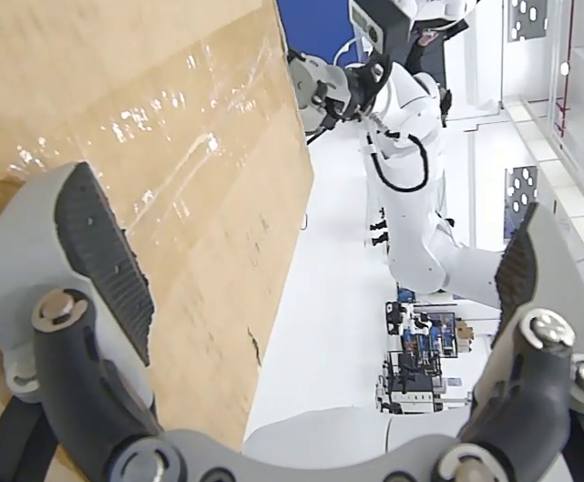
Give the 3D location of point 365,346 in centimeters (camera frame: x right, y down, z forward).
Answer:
(86.6, 122.9, 527.6)

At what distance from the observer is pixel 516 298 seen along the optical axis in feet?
0.339

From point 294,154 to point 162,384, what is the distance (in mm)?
228

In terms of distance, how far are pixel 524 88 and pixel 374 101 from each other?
24.709 ft

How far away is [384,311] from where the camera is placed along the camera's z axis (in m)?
6.166

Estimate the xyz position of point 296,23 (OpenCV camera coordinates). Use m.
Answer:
(0.011, -0.552, 1.055)

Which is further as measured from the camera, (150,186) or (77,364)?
(150,186)

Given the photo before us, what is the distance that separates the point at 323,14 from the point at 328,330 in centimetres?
361.9

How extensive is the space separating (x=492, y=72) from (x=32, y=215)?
25.108 ft

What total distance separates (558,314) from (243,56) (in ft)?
0.729

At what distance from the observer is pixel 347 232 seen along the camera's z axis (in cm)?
515.8

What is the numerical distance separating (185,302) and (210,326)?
0.024 meters

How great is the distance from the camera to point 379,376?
18.050ft

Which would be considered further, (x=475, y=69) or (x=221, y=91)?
(x=475, y=69)

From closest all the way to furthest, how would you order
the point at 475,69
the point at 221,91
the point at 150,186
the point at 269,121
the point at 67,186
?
the point at 67,186 → the point at 150,186 → the point at 221,91 → the point at 269,121 → the point at 475,69

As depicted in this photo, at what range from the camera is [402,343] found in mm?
6093

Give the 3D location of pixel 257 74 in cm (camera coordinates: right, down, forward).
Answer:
(-2.3, -10.8, 27.5)

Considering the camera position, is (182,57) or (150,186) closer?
(150,186)

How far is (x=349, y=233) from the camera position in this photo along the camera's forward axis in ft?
17.124

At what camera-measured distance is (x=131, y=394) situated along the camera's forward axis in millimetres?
79

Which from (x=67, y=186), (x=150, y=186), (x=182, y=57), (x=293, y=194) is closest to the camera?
(x=67, y=186)

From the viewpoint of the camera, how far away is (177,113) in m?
0.174

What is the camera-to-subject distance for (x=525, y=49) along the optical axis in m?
6.377
